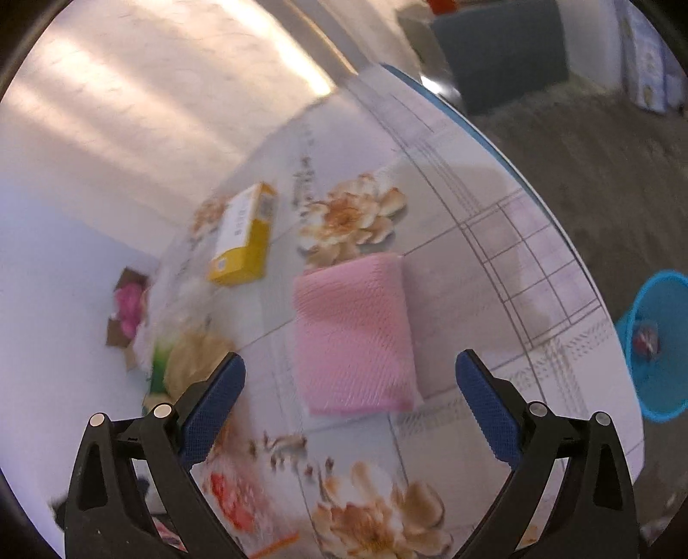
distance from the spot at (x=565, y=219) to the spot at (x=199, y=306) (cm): 79.2
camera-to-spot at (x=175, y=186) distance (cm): 93.4
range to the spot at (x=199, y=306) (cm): 32.5
